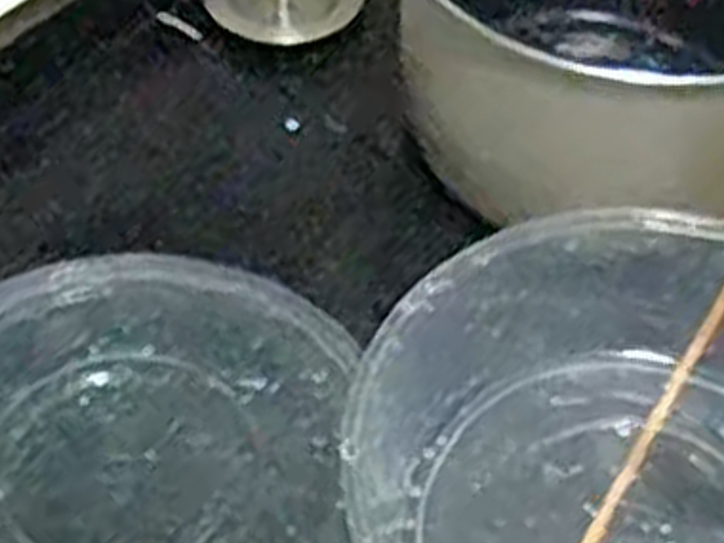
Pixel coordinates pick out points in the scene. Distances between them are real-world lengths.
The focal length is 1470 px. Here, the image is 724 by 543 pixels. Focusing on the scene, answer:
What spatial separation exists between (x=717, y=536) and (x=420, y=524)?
119 mm

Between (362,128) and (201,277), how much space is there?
12.0 cm

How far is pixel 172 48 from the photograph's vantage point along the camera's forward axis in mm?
754

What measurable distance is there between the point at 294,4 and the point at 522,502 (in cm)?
32.4

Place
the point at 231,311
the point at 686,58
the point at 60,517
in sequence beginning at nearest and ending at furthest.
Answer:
the point at 60,517 < the point at 231,311 < the point at 686,58

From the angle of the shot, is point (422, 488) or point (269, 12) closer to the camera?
point (422, 488)

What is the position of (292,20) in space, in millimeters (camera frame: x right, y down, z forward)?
(-37, -134, 787)

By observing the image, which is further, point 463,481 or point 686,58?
point 686,58

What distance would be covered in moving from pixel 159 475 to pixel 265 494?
4.5 cm

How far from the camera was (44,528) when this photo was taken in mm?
579

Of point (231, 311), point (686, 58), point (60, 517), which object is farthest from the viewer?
point (686, 58)

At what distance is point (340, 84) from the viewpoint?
0.74 metres

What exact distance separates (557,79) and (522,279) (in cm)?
8.3

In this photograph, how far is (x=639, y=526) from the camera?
1.918 ft

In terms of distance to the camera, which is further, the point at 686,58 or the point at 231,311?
the point at 686,58

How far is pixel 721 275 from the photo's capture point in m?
0.60

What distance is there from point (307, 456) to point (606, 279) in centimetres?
14.5

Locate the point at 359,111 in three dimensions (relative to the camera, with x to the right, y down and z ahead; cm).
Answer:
(-0.1, -7.9, 72.9)

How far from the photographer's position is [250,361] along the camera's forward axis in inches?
25.00

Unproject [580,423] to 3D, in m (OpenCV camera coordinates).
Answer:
(0.092, 0.064, 0.614)

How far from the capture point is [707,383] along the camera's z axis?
2.069 ft

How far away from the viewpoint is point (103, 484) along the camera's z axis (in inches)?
23.34

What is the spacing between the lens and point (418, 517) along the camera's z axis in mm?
592
